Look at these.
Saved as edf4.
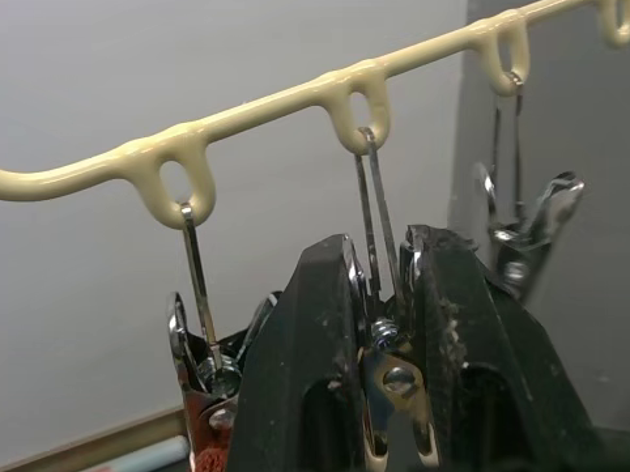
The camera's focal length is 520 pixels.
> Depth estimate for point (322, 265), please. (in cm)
Approximately 9 centimeters.
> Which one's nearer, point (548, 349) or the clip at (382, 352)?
Pretty sure it's point (548, 349).
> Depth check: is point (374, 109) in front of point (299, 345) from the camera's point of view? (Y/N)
N
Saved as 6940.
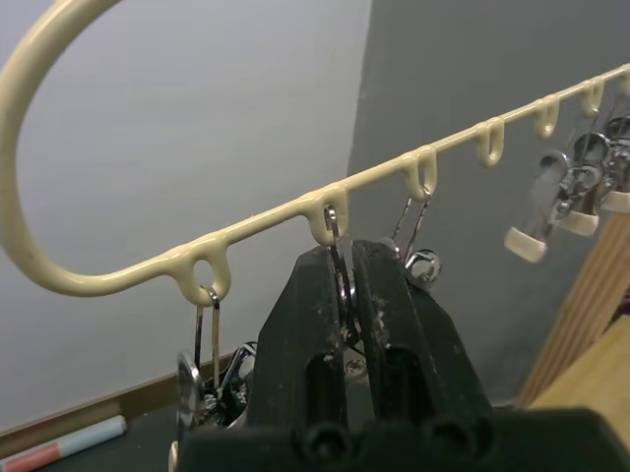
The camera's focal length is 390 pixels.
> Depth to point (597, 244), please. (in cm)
Approximately 42 centimeters.
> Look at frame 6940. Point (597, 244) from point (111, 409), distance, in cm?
About 103 centimeters.
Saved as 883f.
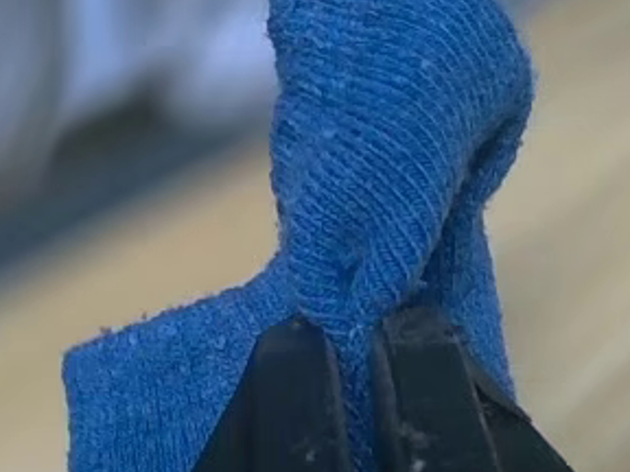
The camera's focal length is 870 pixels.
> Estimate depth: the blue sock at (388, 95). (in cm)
The depth is 10 centimeters.
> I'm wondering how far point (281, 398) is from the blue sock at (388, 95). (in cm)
About 4 centimeters, straight-line.
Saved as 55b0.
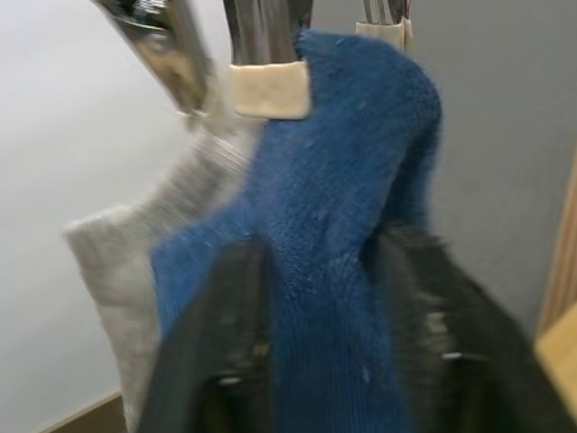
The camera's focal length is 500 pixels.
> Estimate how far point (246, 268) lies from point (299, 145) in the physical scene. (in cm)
Somewhere around 3 centimeters.
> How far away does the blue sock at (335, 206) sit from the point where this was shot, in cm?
Its depth is about 10 centimeters.
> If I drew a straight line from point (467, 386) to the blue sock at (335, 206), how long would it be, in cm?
Best guess: 4 centimeters.
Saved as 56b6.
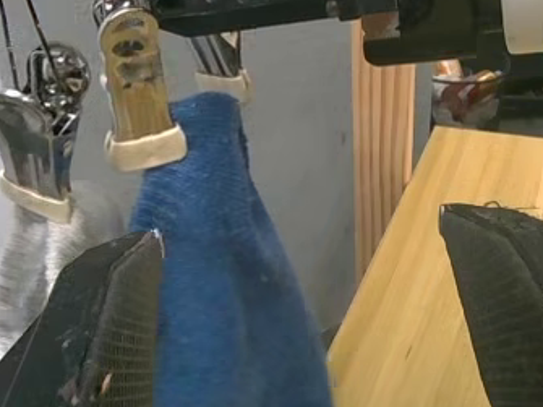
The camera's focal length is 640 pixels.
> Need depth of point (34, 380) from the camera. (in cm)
It's roughly 7 centimeters from the lens.
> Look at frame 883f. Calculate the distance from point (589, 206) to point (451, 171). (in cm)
Somewhere around 12 centimeters.
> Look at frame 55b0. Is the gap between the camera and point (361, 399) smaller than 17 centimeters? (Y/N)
Y
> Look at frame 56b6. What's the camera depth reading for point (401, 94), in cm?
The depth is 46 centimeters.
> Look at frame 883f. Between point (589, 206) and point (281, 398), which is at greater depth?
I'd go with point (589, 206).
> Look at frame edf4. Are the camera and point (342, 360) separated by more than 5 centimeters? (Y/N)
Y
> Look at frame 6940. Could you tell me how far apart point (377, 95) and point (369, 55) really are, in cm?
Roughly 10 centimeters.
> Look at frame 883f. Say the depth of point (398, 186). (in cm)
10 centimeters.
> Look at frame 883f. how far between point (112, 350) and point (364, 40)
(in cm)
About 5 centimeters.
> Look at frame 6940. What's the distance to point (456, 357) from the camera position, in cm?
It's roughly 6 centimeters from the lens.
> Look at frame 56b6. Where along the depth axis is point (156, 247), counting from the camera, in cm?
Somewhere near 10 centimeters.
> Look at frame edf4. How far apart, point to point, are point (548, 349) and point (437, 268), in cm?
roughly 2 centimeters
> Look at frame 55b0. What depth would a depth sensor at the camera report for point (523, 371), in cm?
Maybe 6 centimeters.
